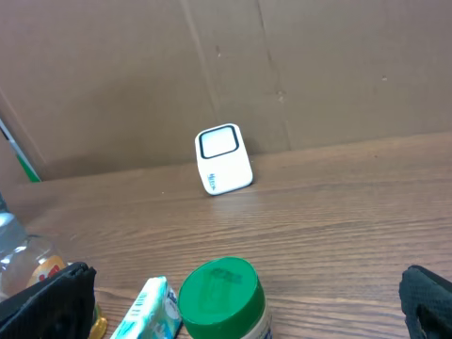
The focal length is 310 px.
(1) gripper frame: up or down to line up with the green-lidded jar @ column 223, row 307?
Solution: down
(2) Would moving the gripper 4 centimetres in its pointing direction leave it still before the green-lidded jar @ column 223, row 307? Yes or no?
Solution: yes
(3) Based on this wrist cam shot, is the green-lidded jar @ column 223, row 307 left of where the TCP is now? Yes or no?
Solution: yes
